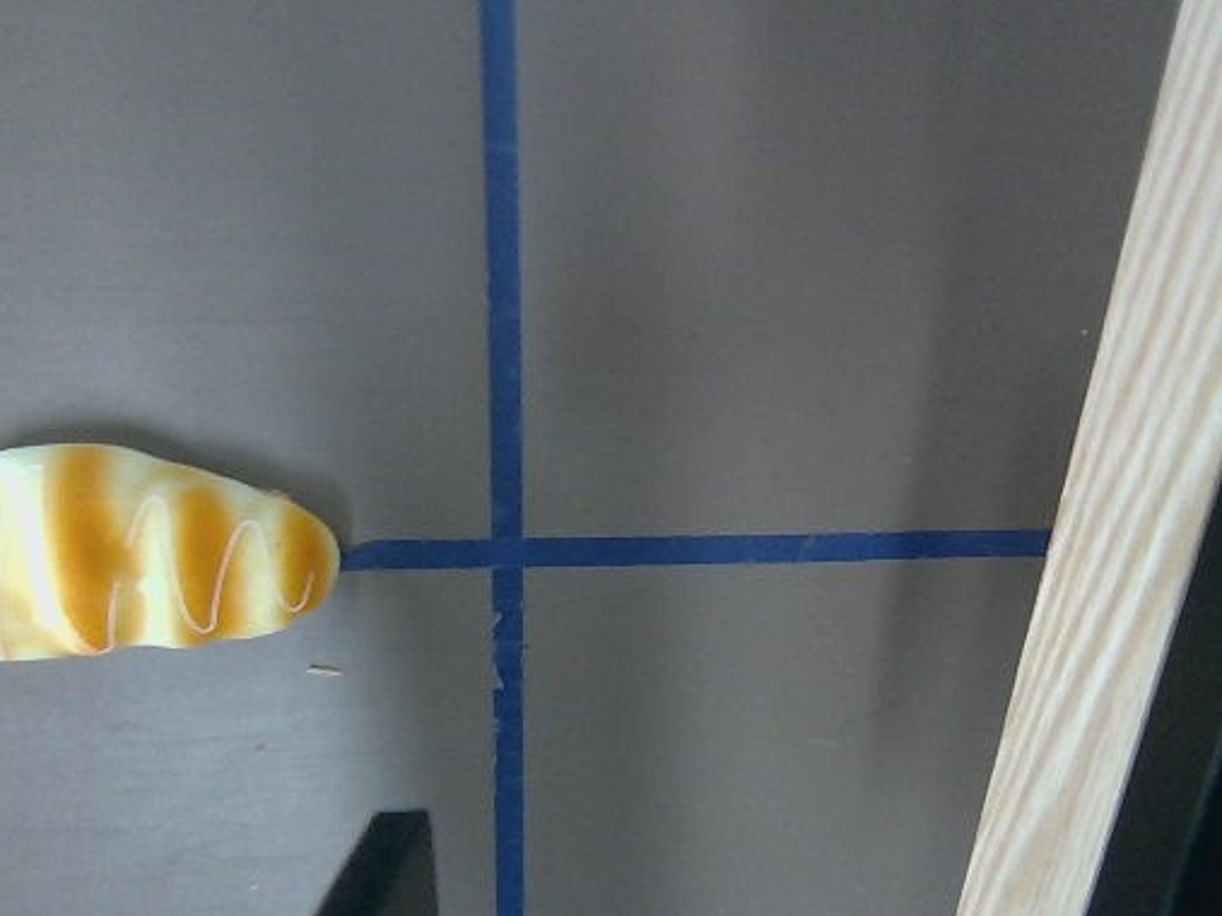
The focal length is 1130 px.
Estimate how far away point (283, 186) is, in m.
0.299
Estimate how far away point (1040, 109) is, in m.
0.333
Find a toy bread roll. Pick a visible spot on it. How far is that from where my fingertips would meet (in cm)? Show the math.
Where the fingertips would meet: at (773, 831), depth: about 15.9 cm
Toy bread roll: at (54, 550), depth: about 28.4 cm
Forward = object depth - fingertip depth = 28.4 - 15.9 = 12.5 cm
Right of the fingertips: about -17.2 cm
Down from the fingertips: about -4.0 cm
Straight-line distance = sqrt(forward^2 + right^2 + down^2) = sqrt(12.5^2 + (-17.2)^2 + (-4.0)^2) = 21.6 cm
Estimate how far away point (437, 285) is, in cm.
31.4
